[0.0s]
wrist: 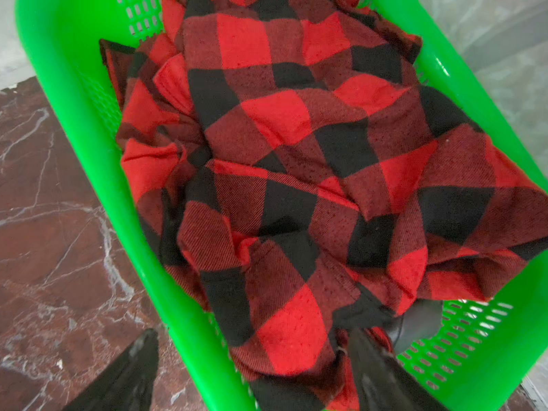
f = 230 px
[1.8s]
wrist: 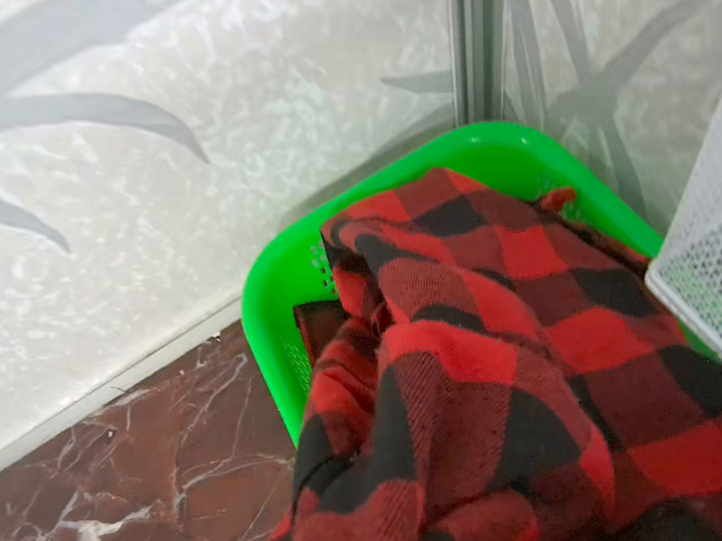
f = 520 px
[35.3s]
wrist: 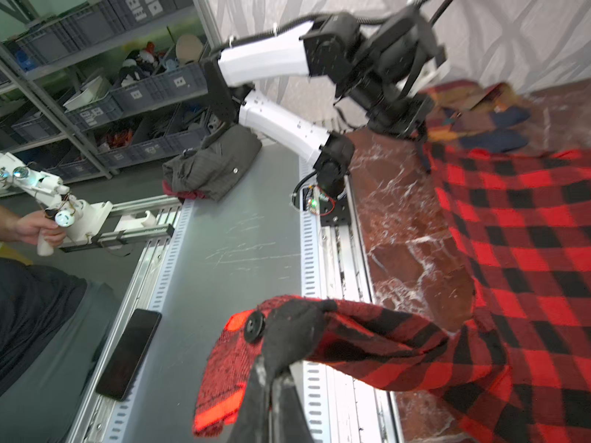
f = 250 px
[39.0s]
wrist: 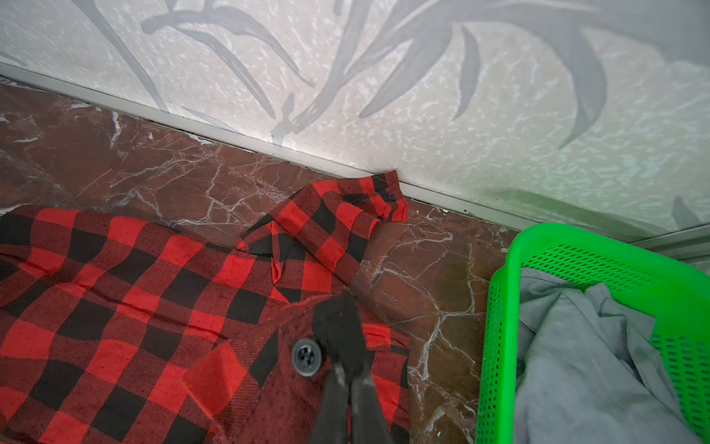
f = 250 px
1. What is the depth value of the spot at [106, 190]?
36.7 centimetres.
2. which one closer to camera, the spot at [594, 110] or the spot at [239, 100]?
The spot at [594, 110].
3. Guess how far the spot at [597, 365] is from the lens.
29.4 centimetres.
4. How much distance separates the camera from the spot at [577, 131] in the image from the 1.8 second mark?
41.7 centimetres.
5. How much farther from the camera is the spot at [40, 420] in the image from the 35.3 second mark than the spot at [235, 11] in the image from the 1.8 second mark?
19.0 centimetres.
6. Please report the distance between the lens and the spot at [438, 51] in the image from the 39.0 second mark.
23.5 centimetres.
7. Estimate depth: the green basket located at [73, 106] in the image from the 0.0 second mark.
12.6 centimetres.
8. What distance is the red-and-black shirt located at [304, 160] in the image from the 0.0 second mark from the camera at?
18.5 centimetres.
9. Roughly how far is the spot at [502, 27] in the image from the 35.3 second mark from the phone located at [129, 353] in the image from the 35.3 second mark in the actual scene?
114.5 centimetres.
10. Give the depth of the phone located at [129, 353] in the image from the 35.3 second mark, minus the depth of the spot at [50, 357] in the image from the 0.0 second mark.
32.0 centimetres.
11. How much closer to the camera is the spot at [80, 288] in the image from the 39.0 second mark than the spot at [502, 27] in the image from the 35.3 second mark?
39.9 centimetres.
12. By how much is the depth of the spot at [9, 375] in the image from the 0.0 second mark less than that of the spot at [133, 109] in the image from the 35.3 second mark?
177.8 centimetres.
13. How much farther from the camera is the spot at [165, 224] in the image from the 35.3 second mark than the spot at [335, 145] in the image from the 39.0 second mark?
28.5 centimetres.
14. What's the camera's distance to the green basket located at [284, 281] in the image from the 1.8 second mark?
40.7 centimetres.
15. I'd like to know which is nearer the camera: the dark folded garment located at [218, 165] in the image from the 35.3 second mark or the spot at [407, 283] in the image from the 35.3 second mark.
The spot at [407, 283] in the image from the 35.3 second mark.
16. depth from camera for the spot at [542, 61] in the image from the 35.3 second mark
75.8 centimetres.
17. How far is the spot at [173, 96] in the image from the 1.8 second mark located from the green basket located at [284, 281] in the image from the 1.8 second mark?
14.4 centimetres.
